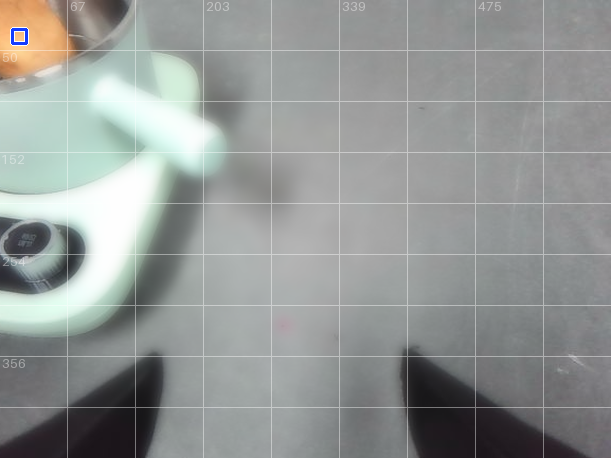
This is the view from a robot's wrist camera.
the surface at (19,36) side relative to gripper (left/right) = Left.
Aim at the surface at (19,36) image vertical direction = Up.
